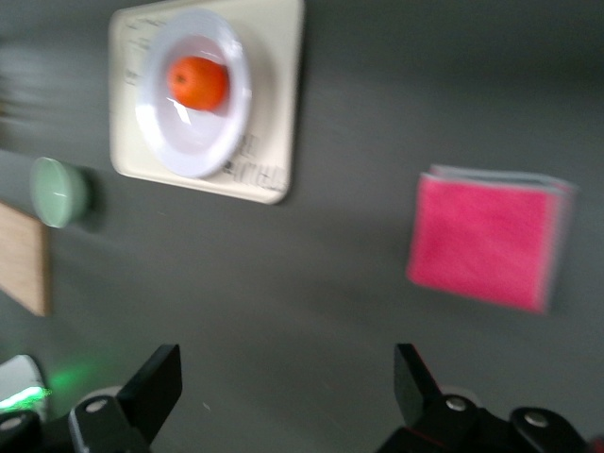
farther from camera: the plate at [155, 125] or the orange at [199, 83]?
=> plate
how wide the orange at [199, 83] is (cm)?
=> 8.1
